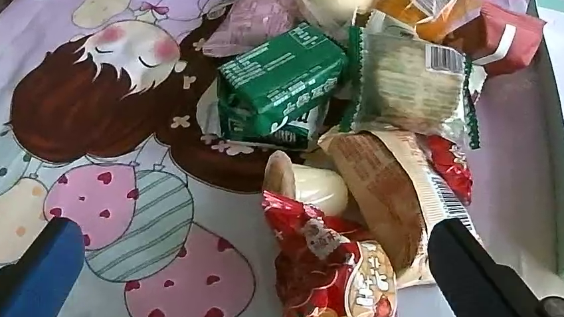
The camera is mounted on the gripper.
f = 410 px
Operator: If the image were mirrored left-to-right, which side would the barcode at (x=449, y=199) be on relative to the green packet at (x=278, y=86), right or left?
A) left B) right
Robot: A) left
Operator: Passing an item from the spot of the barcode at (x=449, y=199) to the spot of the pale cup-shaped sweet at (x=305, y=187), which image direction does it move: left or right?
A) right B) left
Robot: B) left
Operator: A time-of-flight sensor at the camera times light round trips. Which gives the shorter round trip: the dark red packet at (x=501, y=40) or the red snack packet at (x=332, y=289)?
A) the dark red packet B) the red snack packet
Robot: B) the red snack packet
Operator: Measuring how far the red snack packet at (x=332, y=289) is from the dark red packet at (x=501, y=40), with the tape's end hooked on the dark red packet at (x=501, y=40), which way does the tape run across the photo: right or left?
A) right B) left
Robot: B) left
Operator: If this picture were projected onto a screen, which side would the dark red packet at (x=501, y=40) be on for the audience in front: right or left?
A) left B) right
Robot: B) right
